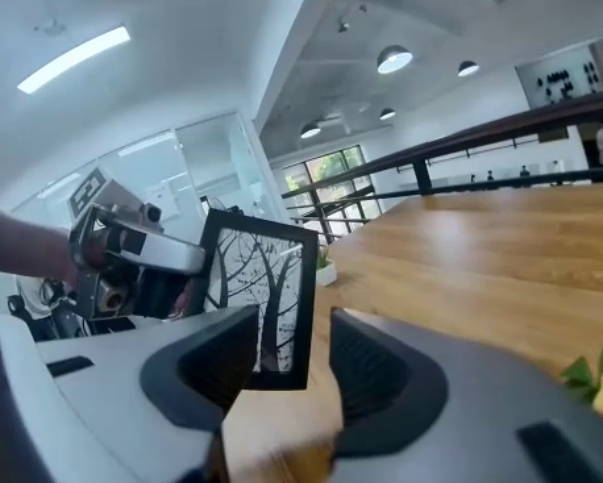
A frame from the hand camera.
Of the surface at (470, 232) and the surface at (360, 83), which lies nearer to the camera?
the surface at (470, 232)

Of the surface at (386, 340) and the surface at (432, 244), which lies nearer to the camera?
the surface at (386, 340)

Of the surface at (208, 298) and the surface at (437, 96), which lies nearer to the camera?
the surface at (208, 298)

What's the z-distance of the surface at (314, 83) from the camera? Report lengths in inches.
around 138.0 in

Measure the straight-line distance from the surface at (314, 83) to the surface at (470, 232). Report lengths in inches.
around 181.5 in

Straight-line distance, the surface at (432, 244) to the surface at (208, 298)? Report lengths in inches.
around 19.3 in

